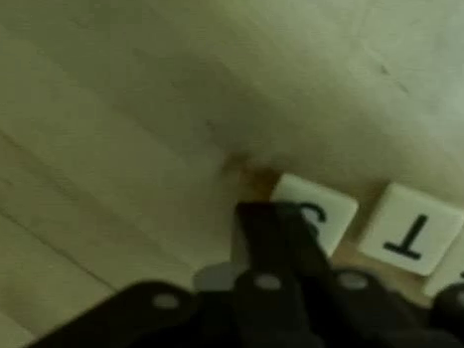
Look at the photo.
Give me the width of the tile at <415, 221>, please. (Unit: centimetres) Answer: about 1.9 cm
